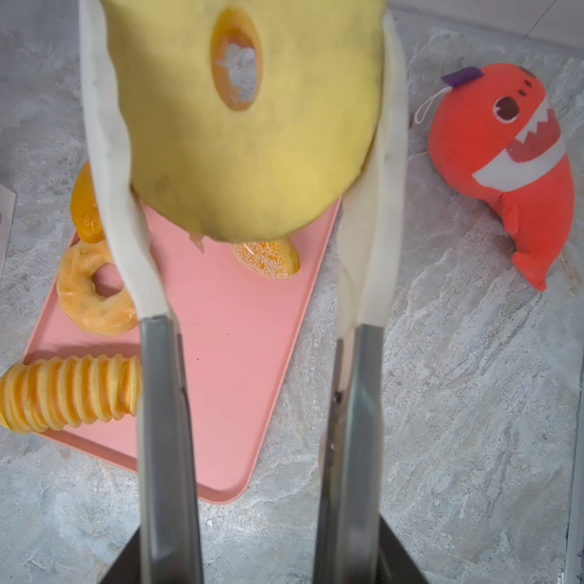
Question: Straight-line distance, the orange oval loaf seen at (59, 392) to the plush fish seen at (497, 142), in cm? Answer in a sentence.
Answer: It comes to 47.1cm.

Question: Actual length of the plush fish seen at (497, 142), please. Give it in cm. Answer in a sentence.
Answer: I'd guess 21.5cm.

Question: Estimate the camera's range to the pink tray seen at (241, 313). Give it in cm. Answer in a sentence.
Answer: The depth is 36.9cm.

